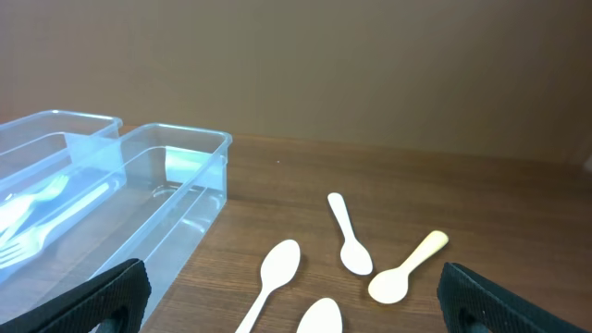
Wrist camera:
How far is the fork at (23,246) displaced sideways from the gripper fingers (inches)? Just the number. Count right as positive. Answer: -11.9
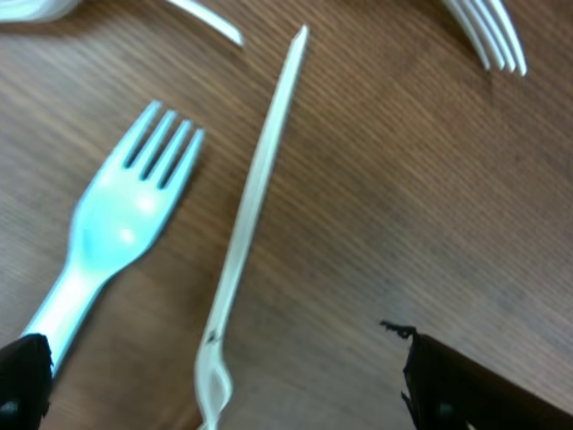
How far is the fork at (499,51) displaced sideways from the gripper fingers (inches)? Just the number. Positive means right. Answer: +3.6
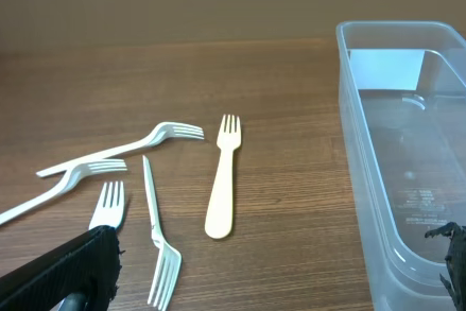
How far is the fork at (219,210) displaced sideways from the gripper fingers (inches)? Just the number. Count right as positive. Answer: -2.3
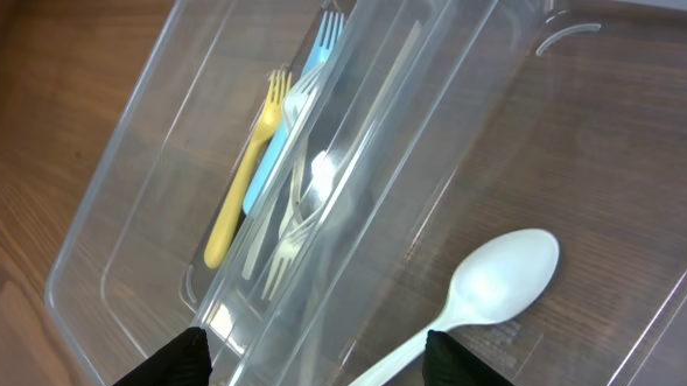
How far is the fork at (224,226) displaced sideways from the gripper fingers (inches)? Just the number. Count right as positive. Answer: -2.8
